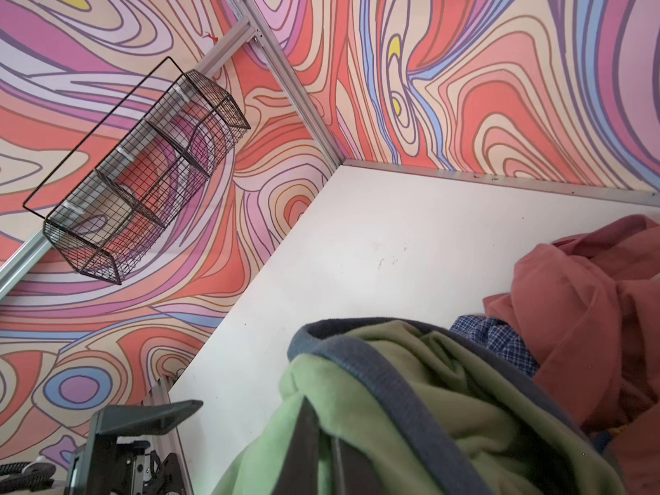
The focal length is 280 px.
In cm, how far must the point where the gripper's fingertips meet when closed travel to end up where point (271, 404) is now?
45.0

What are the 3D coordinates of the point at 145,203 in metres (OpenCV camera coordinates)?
(-0.383, -0.085, 0.560)

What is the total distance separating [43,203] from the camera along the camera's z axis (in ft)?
1.557

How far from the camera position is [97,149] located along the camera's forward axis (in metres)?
0.500

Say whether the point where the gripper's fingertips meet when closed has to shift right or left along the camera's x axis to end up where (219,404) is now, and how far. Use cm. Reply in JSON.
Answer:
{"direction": "left", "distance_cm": 21.6}

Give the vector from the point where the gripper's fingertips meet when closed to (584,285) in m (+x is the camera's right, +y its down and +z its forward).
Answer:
(0.226, -0.019, 0.154)

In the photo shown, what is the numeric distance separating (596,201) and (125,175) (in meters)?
0.779

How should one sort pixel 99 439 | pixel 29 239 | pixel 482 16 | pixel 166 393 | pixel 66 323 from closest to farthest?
pixel 99 439 → pixel 482 16 → pixel 29 239 → pixel 66 323 → pixel 166 393

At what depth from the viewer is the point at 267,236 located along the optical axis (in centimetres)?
78.1

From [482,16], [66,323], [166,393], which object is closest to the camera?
[482,16]

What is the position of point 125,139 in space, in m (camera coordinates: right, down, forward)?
(-0.380, -0.188, 0.498)

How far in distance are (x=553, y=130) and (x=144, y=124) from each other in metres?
0.682

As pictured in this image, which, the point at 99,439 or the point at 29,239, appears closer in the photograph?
the point at 99,439

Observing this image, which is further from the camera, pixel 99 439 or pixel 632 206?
pixel 632 206

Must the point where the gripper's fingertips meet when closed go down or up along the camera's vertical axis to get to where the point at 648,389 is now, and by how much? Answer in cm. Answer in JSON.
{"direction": "down", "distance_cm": 4.6}

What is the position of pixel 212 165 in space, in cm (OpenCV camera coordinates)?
(-27.2, -17.7, 62.6)

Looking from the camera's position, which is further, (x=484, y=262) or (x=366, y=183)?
(x=366, y=183)

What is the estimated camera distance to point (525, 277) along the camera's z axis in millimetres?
318

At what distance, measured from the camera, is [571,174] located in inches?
17.06

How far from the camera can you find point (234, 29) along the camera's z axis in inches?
22.46

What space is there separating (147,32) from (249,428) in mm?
702

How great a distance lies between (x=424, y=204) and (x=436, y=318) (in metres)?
0.224

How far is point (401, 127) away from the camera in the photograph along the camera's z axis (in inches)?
23.19

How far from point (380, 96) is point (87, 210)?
60.2 cm

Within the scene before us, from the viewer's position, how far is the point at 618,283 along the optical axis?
0.248 m

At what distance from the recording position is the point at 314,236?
2.232 feet

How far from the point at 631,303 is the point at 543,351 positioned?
71 mm
